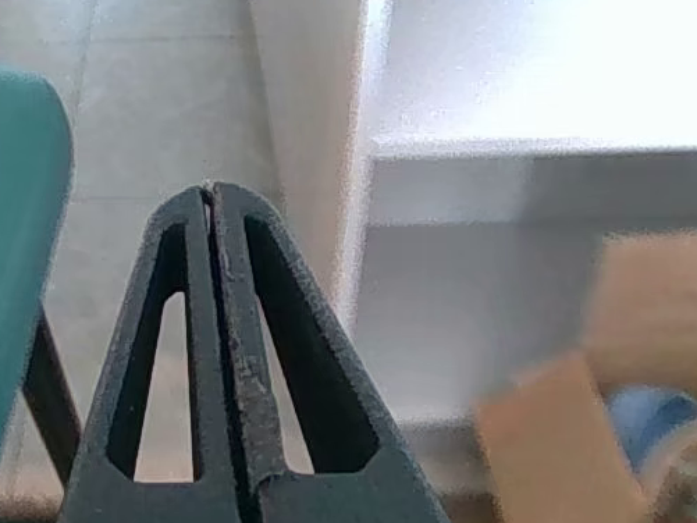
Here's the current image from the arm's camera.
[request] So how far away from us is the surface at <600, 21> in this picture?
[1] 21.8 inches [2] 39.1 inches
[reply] [2]
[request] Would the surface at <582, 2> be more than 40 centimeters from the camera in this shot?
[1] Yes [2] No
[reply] [1]
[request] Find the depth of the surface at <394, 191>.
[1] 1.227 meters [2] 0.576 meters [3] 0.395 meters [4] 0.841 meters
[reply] [1]
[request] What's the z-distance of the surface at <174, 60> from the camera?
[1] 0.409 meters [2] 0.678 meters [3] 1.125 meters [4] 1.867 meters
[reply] [4]
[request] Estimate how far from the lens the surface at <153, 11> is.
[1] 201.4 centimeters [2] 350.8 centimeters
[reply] [1]
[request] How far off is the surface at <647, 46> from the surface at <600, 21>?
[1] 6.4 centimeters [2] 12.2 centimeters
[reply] [1]
